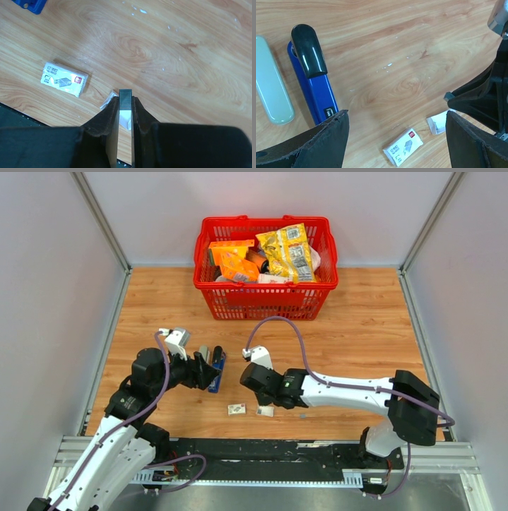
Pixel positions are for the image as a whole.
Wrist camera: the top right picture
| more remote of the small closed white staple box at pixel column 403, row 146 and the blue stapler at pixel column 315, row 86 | the small closed white staple box |
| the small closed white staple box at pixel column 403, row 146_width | 3.2 cm |
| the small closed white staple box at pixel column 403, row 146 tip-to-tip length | 5.8 cm |
